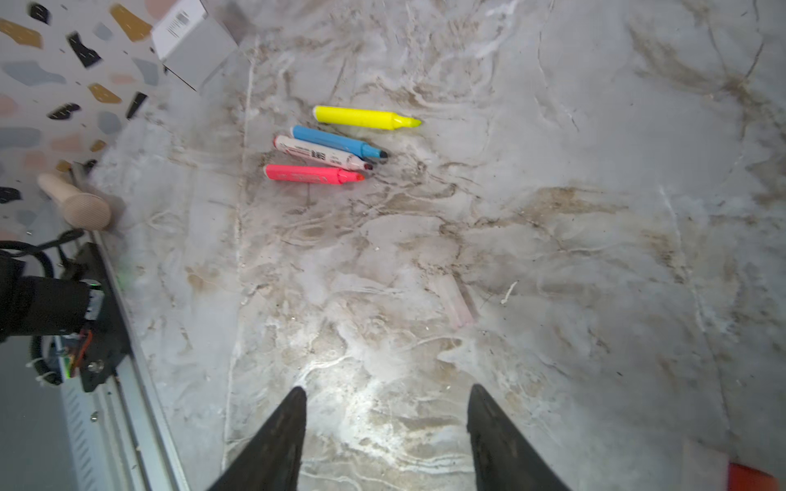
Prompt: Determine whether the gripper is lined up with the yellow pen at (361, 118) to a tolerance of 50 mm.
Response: No.

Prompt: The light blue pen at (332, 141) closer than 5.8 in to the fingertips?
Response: No.

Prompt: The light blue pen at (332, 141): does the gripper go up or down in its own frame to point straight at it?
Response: Up.

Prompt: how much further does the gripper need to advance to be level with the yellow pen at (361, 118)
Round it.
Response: Around 9 in.

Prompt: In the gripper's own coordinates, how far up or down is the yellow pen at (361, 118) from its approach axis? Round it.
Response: 3 in up.

